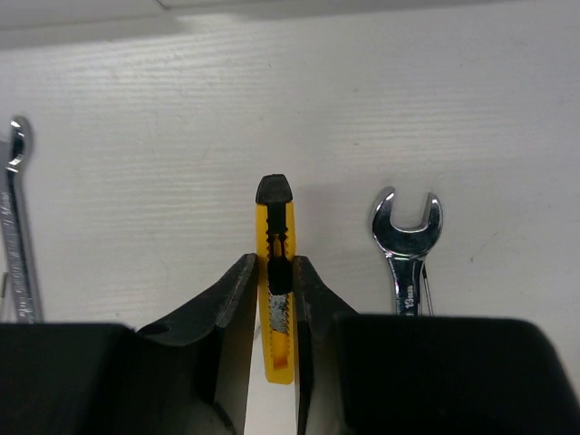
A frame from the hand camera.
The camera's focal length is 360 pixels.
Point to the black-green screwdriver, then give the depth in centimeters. There isn't a black-green screwdriver in this view.
For this image, determine the depth of pixel column 323, row 276. It's 19.3 cm away.
Depth reading at the wrench at column 407, row 245? Somewhere near 18.5 cm.
Compute the depth of pixel column 555, row 322 in camera coordinates. Maybe 20.0 cm.
